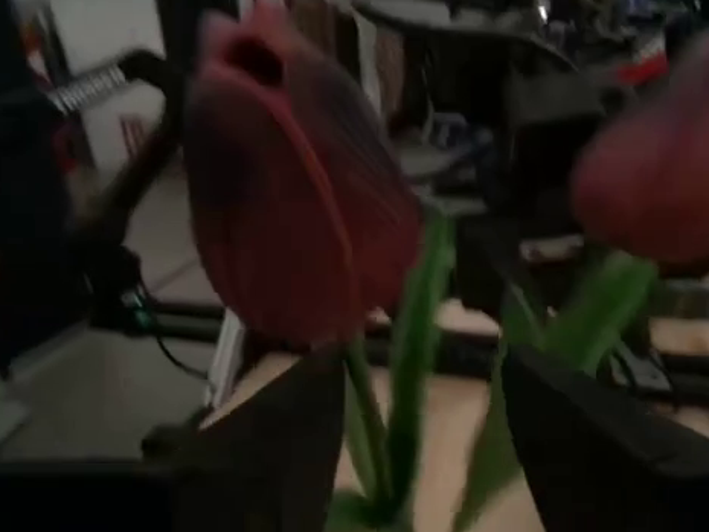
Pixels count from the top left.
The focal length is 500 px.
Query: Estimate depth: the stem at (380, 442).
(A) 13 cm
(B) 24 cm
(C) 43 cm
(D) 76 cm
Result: A
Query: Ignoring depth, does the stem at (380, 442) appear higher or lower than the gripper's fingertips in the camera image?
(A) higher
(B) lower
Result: B
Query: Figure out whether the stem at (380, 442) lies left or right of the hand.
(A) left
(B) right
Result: A
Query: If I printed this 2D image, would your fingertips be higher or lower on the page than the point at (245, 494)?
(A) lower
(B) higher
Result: B
